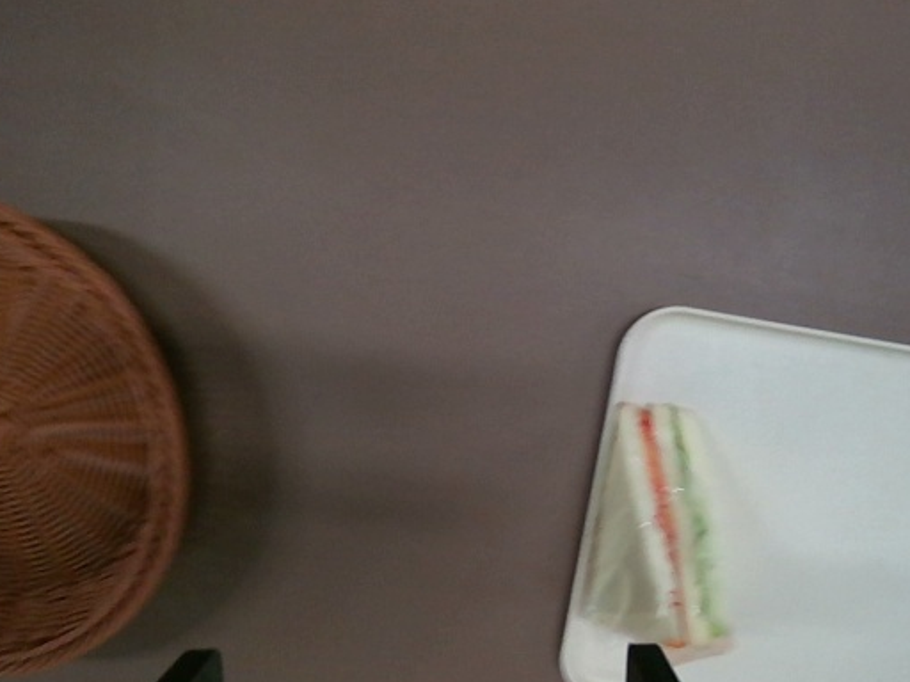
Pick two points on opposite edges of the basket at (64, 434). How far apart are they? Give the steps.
Actual size ≈ 24.9 cm
Opposite edges: (66, 242), (66, 659)
Apparent size = 659 - 242 = 417 px
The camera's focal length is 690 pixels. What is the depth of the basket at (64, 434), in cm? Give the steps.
Distance from the camera = focal length · actual size / apparent size = 690 · 24.9 / 417 = 41.2 cm
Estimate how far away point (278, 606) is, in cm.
46.6
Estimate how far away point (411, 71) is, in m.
0.404
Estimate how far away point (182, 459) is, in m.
0.395
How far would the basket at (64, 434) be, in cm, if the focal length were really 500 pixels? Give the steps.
Distance from the camera = focal length · actual size / apparent size = 500 · 24.9 / 417 = 29.9 cm
